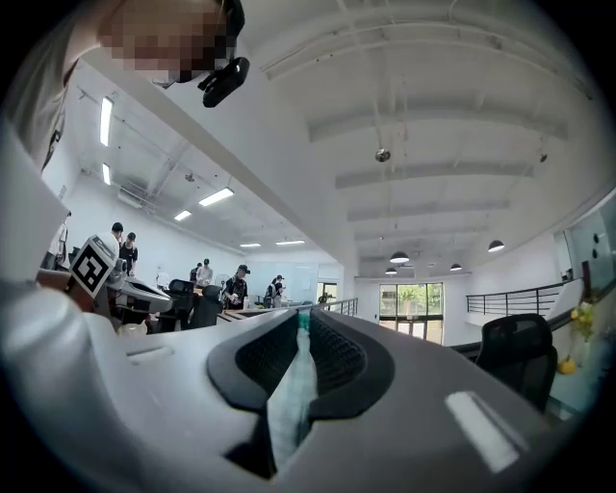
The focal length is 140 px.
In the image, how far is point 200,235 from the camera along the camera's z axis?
204.32 inches

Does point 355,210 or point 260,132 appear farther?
point 355,210

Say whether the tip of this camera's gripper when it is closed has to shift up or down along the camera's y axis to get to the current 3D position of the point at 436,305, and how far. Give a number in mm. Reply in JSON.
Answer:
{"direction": "down", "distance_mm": 3035}

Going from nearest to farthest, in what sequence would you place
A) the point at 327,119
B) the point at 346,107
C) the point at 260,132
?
the point at 260,132 → the point at 346,107 → the point at 327,119

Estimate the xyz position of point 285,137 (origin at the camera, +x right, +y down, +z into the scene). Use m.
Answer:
(-0.268, -1.300, 1.587)

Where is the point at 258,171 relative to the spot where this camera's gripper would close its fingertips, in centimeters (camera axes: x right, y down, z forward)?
(-43.9, -69.1, 112.6)

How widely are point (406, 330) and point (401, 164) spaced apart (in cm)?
716.2

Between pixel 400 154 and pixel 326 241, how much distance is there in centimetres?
231.6

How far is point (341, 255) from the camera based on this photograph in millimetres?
3898

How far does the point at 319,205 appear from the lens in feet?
8.266

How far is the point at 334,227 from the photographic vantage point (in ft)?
10.990

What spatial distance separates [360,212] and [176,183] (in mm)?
5759

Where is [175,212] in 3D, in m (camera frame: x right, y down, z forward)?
(-4.990, -1.090, 4.374)

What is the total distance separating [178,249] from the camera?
4551 mm

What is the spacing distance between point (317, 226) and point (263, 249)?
4.559m

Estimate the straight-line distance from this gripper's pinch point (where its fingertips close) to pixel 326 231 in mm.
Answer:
2781

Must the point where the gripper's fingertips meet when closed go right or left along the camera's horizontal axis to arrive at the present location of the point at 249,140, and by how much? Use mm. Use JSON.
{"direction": "left", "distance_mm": 506}

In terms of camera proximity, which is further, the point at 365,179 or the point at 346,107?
the point at 365,179

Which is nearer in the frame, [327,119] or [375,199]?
[327,119]

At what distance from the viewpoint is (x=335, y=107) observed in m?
1.697

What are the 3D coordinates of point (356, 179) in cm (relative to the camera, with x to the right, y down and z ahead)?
(117.6, -145.1, 318.7)

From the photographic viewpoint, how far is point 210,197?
2689 mm

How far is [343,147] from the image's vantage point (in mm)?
2449

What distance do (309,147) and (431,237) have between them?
5.446 metres

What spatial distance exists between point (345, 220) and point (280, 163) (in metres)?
3.236

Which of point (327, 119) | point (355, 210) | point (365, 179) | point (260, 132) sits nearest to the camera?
point (260, 132)

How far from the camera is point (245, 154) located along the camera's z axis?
1.087 metres
